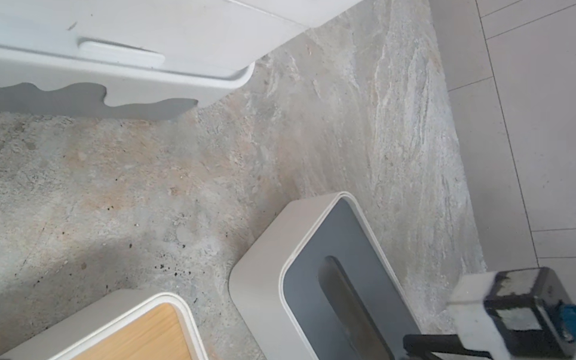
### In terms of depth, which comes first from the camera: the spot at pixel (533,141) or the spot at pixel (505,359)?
the spot at pixel (505,359)

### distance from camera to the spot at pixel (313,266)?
approx. 319mm

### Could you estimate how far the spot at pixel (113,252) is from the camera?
approx. 260mm

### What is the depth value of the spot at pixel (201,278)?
approx. 310mm

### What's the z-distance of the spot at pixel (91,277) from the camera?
approx. 247mm

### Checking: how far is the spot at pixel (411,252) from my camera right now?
approx. 533mm

